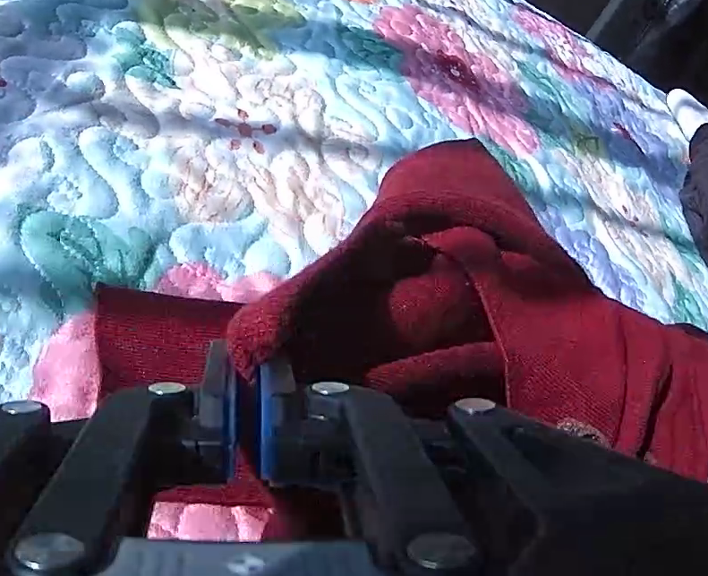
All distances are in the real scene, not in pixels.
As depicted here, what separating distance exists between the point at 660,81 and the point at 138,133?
1058mm

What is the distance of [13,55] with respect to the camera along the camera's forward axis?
296mm

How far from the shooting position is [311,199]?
34.0 cm

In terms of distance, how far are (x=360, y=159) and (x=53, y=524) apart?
1.075 ft

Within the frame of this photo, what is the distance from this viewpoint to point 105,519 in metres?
0.066

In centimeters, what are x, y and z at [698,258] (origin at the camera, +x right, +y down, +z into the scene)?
(32.1, -1.8, 56.5)

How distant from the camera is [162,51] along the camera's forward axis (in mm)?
361

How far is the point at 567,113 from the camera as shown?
598mm

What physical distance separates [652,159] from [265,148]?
489 mm

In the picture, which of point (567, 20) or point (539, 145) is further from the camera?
point (567, 20)

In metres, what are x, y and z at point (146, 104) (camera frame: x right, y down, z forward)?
(-0.106, -0.095, 0.327)

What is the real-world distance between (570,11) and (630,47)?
13.8cm

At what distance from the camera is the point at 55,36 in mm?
320

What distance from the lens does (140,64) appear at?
344mm

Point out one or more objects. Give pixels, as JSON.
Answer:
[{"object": "red garment", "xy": [520, 328]}]

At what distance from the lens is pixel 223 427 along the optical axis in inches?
4.19

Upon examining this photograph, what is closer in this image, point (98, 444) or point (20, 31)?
point (98, 444)

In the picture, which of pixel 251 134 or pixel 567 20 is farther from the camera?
pixel 567 20
